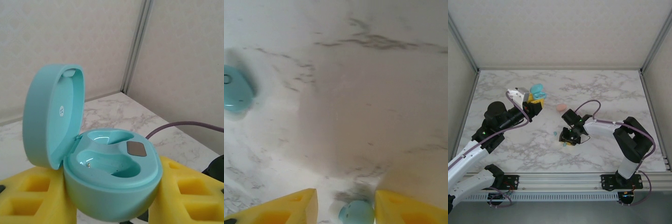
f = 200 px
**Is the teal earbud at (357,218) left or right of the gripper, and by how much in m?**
0.004 right

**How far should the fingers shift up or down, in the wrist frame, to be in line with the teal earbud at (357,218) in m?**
0.007 down

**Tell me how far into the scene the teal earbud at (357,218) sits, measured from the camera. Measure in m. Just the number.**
0.090

